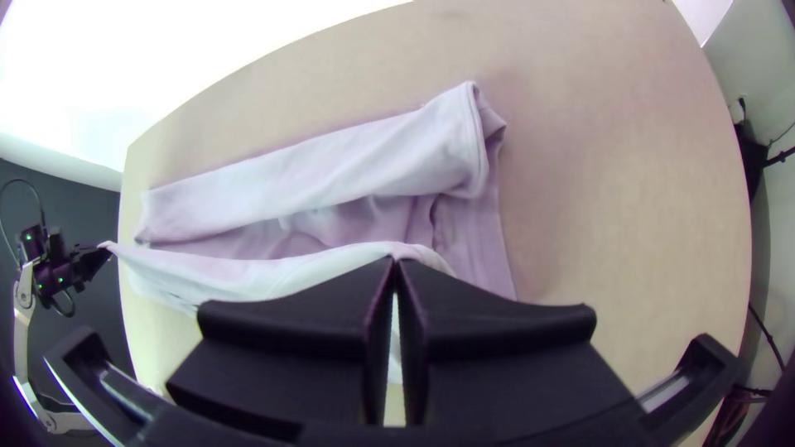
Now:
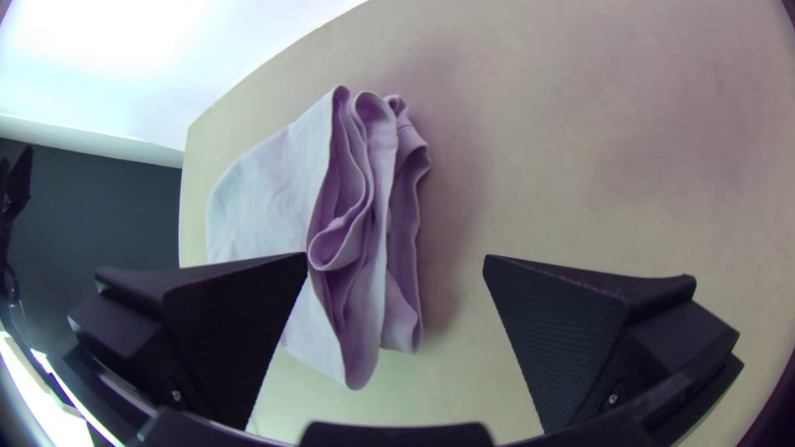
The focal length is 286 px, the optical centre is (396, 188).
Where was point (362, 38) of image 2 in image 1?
[274, 77]
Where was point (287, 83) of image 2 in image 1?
[218, 109]
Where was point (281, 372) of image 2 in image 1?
hidden
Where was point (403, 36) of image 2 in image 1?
[301, 77]
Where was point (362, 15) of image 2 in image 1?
[276, 58]
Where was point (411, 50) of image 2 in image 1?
[305, 87]
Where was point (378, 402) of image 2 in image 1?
hidden
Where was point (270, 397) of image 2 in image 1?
hidden
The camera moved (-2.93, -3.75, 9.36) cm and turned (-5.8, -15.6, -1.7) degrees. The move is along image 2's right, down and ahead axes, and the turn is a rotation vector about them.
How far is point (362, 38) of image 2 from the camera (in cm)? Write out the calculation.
Match in image 1: (274, 77)
Lens distortion: too large to triangulate
Depth by eye ≈ 24.4 cm
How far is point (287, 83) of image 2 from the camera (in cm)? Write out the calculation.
Match in image 1: (218, 109)
Lens distortion: too large to triangulate
Depth by eye ≈ 31.0 cm
